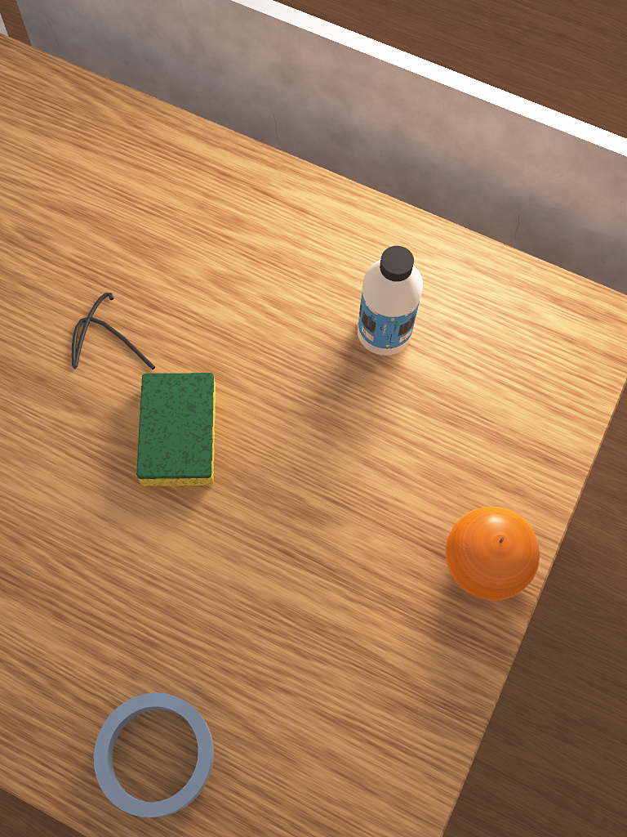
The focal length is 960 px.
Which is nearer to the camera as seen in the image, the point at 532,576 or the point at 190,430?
the point at 532,576

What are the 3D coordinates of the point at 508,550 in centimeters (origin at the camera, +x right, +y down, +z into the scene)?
(16.8, 11.3, 82.3)

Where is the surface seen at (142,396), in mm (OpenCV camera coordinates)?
(-166, -21, 925)

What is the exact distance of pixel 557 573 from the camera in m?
1.735

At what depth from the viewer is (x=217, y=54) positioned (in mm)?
1081

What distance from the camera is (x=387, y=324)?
0.918m

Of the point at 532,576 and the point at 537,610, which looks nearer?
the point at 532,576

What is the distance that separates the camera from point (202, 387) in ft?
3.052

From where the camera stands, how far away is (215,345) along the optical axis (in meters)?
0.979

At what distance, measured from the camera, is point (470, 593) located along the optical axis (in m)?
0.851

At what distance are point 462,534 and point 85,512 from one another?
0.355m

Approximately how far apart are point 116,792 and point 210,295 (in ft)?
1.604

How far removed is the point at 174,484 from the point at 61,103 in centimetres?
48.6

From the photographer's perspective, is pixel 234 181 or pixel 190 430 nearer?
pixel 190 430

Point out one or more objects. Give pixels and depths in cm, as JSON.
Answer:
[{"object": "sponge", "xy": [176, 429], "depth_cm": 91.3}]

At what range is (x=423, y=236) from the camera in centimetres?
103.5

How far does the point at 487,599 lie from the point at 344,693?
5.97 inches

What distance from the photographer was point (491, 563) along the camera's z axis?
0.821m
